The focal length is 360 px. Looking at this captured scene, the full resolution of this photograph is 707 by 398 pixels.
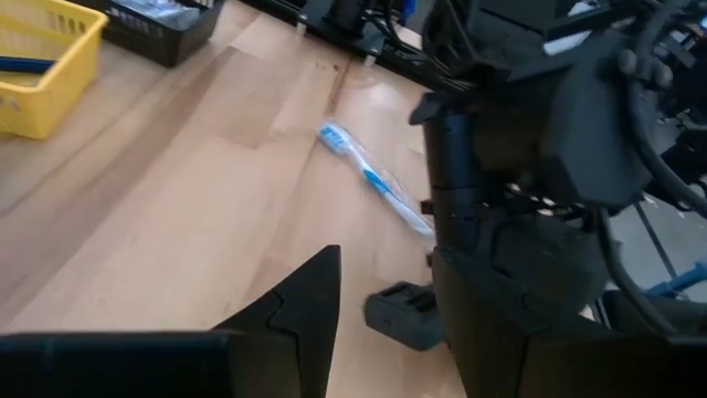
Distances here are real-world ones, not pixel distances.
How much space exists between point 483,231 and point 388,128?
247mm

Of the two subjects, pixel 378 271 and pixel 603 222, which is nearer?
pixel 603 222

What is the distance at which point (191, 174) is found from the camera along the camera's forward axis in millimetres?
295

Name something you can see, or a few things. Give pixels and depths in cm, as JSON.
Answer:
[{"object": "wrapped blue toothbrush", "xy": [370, 176], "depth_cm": 36.3}]

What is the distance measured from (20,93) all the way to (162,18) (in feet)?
0.624

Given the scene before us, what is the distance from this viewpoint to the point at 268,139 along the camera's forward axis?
0.352 m

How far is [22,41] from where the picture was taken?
296 mm

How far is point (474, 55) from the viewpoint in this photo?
19.6cm

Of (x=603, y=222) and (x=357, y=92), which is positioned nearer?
(x=603, y=222)

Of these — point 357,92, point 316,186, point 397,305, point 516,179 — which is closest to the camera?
point 516,179

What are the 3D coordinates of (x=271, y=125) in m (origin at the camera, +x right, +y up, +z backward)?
(-0.088, 0.079, -0.367)

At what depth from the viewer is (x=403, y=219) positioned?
35.4 cm

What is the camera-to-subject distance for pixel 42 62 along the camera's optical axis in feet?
0.959

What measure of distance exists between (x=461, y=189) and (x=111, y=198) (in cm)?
24.5

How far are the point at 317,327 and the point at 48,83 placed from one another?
270mm

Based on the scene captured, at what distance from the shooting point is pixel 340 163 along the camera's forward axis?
37.0 cm

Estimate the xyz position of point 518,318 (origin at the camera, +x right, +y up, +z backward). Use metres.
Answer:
(0.029, -0.021, -0.063)

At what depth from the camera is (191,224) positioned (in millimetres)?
268
